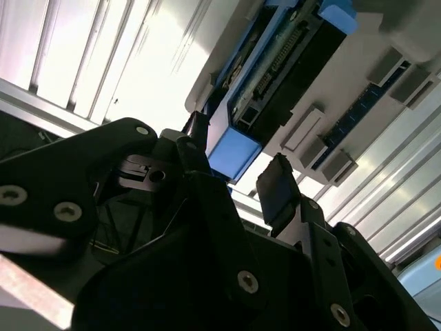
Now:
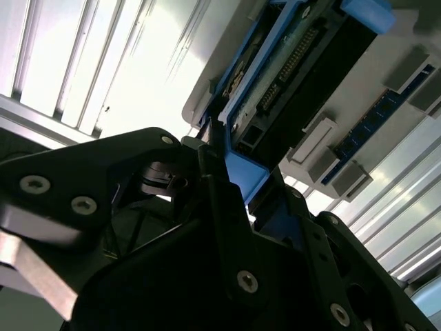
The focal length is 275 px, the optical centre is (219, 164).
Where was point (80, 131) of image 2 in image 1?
[91, 121]
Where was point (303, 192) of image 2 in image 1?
[297, 179]
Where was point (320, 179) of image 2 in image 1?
[310, 165]
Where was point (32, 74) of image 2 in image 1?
[48, 68]
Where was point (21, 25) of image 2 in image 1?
[40, 25]
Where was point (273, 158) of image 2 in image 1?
[265, 134]
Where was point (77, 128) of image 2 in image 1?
[88, 119]
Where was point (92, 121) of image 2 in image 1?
[102, 112]
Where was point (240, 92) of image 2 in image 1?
[237, 82]
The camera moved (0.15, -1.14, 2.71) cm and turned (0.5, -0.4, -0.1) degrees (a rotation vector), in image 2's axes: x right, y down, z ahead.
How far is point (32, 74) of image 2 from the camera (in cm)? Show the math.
Same point in image 1: (48, 68)
Lens distortion: small
With the camera's turn undone = (48, 68) rotated by (-0.5, 0.4, 0.1) degrees = (51, 71)
Disparity in x = 51 − 32 = 19 px
Pixels from centre = 51 − 219 = -168 px
Depth = (focal length × move right − pixels from centre × move ahead) ÷ disparity = (275 × 0.15 − (-168) × 2.71) ÷ 19 = (41.25 − (-455.28)) ÷ 19 = 496.53 ÷ 19 = 26.1 cm
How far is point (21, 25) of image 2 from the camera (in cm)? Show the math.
Same point in image 1: (40, 25)
Lens distortion: small
With the camera's turn undone = (40, 25) rotated by (-0.5, 0.4, 0.1) degrees = (44, 28)
Disparity in x = 44 − 21 = 23 px
Pixels from centre = 44 − 219 = -175 px
Depth = (focal length × move right − pixels from centre × move ahead) ÷ disparity = (275 × 0.15 − (-175) × 2.71) ÷ 23 = (41.25 − (-474.25)) ÷ 23 = 515.5 ÷ 23 = 22.4 cm
